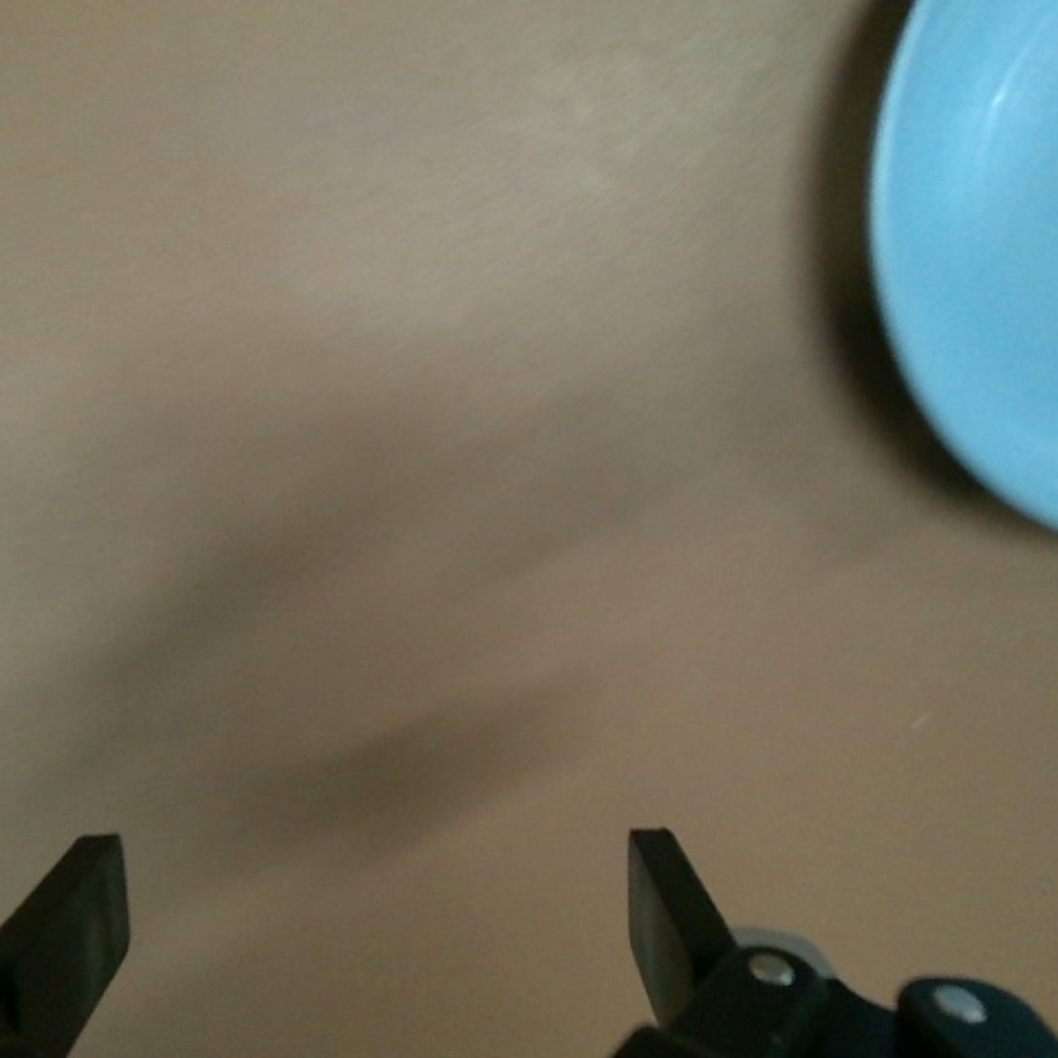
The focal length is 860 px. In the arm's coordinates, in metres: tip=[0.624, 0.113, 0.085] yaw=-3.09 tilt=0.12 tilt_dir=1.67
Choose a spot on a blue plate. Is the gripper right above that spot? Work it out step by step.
Blue plate: pixel (1006, 144)
Where the gripper would land: (392, 663)
Gap right in the image ≈ 0.160 m
Gap up in the image ≈ 0.141 m
Image right, in the arm's axes = (cos(yaw), sin(yaw)) = (cos(-3.09), sin(-3.09)) = (-0.999, -0.052)
Image up, in the arm's axes = (-sin(yaw), cos(yaw)) = (0.052, -0.999)
Move = gap right · image right + gap up · image up = 0.160 · (-0.999, -0.052) + 0.141 · (0.052, -0.999) = (-0.153, -0.149) m
Goal = tip + move = (0.624, 0.113) + (-0.153, -0.149) = (0.471, -0.036) m
Length of the move = √((-0.153)² + (-0.149)²) = 0.214 m
Lined up (within 0.02 m)? 0.214 ≥ 0.02, so no
